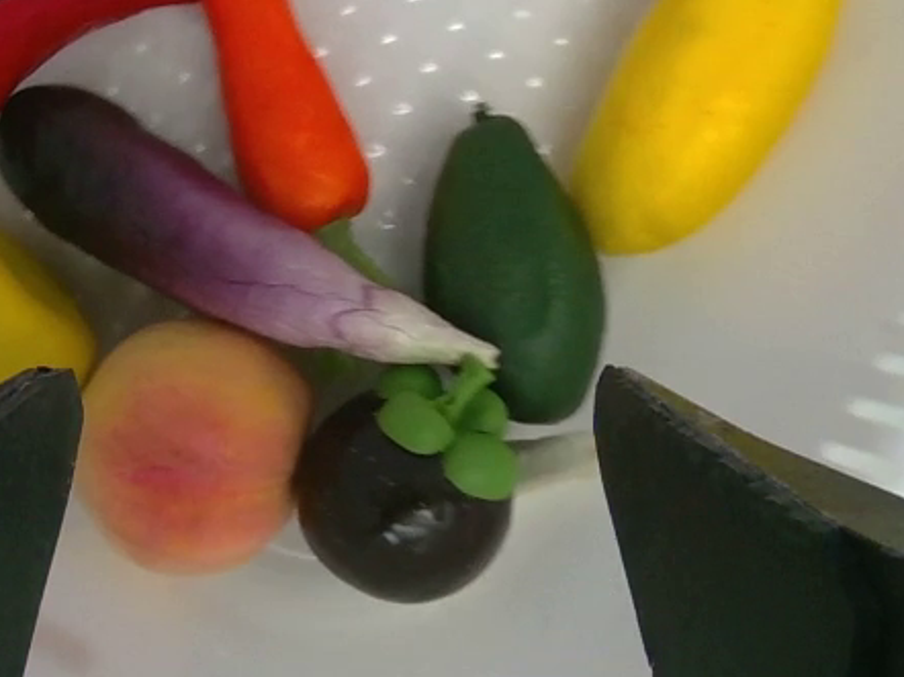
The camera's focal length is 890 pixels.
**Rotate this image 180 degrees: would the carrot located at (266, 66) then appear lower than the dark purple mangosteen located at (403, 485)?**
yes

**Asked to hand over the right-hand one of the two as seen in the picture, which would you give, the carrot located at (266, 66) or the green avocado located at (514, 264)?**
the green avocado

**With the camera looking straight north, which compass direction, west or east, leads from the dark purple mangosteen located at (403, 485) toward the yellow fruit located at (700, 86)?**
east

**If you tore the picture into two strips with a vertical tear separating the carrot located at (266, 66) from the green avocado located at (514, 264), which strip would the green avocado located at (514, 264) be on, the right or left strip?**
right

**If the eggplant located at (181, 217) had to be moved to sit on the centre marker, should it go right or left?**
right

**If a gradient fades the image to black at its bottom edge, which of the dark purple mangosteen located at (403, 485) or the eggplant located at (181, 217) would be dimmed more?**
the dark purple mangosteen

